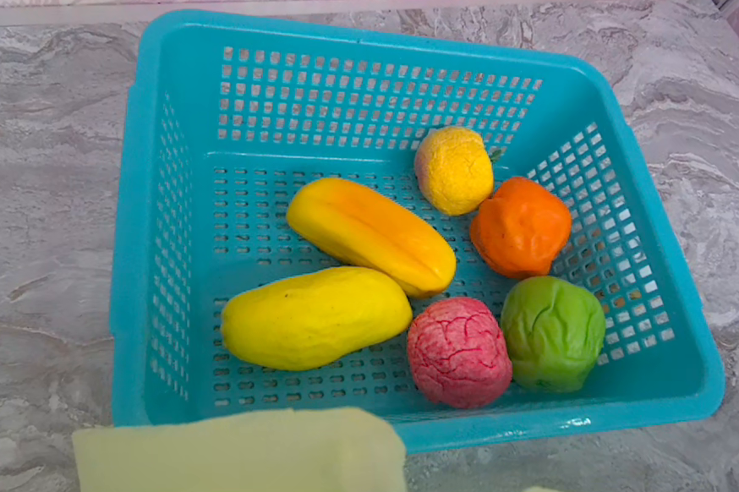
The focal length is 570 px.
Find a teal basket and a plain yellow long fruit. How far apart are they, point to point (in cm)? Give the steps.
Teal basket: at (265, 104), depth ≈ 42.5 cm
Plain yellow long fruit: at (354, 224), depth ≈ 39.9 cm
Difference across the image ≈ 10.6 cm
Depth difference = 42.5 - 39.9 = 2.6 cm
Total distance = √(difference across the image² + depth difference²) = √(10.6² + 2.6²) = 10.9 cm
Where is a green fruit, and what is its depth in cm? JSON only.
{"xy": [552, 319], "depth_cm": 38.7}
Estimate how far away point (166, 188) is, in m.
0.34
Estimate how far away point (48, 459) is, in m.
0.33
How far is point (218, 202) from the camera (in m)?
0.43
